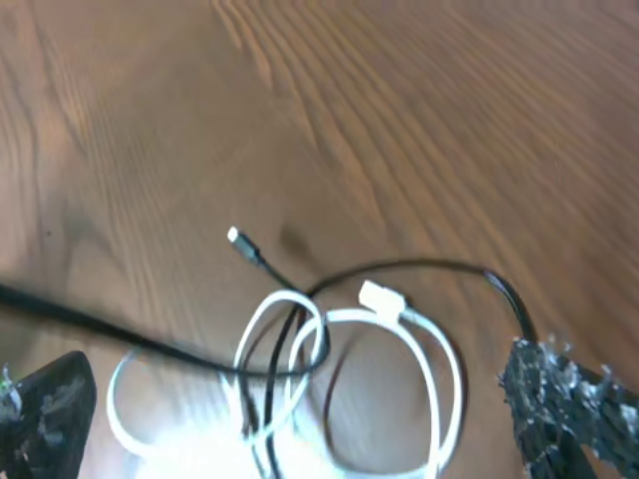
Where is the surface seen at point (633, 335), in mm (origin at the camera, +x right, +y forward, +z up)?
(150, 218, -46)

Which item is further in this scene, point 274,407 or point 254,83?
point 254,83

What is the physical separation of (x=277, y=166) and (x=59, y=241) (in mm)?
222

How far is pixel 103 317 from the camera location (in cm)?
33.1

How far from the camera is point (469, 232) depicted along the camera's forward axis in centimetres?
26.1

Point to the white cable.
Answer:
[455, 378]

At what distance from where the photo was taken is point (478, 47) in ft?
0.996

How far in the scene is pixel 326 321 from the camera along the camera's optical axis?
10.61 inches

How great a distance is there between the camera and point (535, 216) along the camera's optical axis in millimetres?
252

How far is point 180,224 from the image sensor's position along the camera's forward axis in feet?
1.107

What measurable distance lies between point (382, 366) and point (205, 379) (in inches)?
4.66

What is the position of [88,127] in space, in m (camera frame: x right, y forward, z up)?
(-0.237, 0.424, 0.115)

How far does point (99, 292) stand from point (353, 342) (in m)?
0.217

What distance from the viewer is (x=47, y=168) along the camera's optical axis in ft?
1.393

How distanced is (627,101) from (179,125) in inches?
12.81

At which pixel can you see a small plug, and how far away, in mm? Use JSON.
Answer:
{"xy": [236, 240], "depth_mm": 313}

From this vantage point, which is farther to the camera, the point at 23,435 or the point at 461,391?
the point at 461,391

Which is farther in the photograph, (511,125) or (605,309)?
(511,125)

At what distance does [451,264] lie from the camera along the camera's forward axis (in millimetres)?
257
